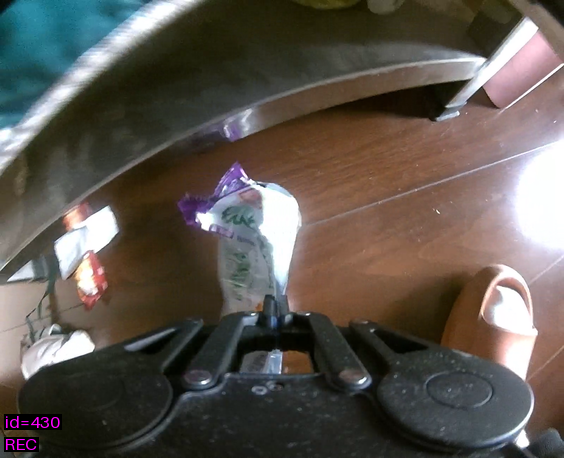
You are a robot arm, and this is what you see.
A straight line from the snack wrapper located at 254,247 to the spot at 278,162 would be 11 cm long.
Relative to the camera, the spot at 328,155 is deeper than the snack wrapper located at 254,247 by 8 cm.
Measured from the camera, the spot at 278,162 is 23 cm away.
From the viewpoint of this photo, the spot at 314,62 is 12 cm away.
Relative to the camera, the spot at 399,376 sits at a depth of 5 cm.
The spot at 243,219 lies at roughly 15 cm from the camera.
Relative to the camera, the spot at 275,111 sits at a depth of 15 cm.
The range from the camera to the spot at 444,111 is 19 cm.
